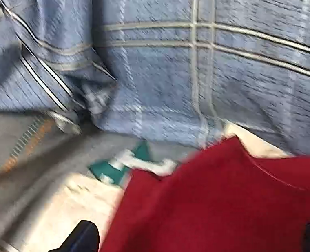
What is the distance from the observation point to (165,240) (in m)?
0.130

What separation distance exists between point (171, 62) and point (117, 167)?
4.20 inches

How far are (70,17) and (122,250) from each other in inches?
7.54

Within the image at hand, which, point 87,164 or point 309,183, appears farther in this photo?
point 87,164

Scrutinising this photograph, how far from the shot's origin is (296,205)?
0.132 metres

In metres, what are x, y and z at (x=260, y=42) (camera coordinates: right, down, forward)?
(0.067, -0.057, 0.151)

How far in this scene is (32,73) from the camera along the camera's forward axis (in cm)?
22.2

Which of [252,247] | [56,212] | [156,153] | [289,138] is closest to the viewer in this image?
[252,247]

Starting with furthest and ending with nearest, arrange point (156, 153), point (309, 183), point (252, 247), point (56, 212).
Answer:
point (156, 153) > point (56, 212) > point (309, 183) > point (252, 247)

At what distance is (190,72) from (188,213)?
0.356 ft

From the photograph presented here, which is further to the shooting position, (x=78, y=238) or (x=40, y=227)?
(x=40, y=227)

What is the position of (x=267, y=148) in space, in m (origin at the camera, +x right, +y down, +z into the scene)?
(0.088, 0.017, 0.184)

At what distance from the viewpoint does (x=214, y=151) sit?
153mm

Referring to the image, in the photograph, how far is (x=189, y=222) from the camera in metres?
0.134

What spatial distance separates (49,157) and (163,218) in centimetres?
14.9

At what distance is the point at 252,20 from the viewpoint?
0.148 meters

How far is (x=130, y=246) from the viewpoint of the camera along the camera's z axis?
0.431 ft

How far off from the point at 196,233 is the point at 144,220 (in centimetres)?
3.1

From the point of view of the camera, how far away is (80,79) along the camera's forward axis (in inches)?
9.30

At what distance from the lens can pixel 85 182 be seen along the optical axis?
8.76 inches

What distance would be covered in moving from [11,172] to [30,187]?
24 millimetres

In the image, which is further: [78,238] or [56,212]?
[56,212]

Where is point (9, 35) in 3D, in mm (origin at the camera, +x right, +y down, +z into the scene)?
(-145, -90, 205)
